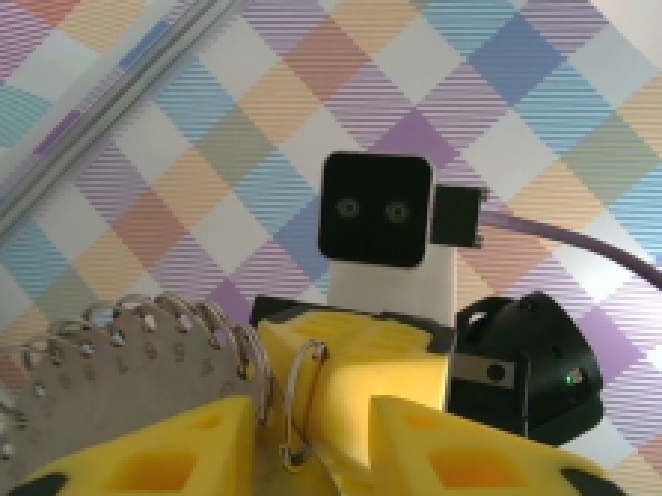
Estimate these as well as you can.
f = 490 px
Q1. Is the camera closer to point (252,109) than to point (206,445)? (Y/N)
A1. N

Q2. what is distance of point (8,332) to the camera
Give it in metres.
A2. 0.740

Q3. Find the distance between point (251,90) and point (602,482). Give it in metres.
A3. 0.682

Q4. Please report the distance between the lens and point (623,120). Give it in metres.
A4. 0.625

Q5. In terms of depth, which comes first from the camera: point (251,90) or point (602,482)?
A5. point (602,482)

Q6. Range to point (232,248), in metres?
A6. 0.696

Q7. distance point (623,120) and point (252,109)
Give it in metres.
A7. 0.484

